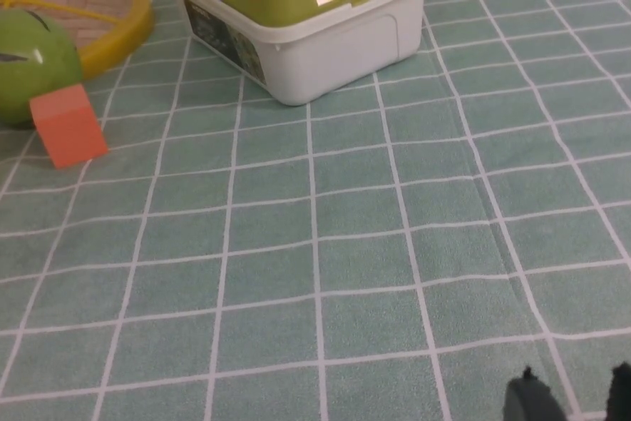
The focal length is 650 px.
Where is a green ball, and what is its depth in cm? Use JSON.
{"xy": [19, 63], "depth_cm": 42.5}
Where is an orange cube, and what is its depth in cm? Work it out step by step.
Position in the image: (64, 116)
Endpoints: (54, 91), (82, 161)
Size in the image = sqrt((82 - 54)**2 + (161 - 91)**2) = 75 px
Real size ~ 4.7 cm
Distance = focal length * real size / size in the image = 650 * 4.7 / 75 = 40.7 cm
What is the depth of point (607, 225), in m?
0.319
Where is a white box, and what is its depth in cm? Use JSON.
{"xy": [304, 58], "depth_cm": 41.7}
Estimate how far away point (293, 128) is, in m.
0.425
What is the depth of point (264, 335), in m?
0.297
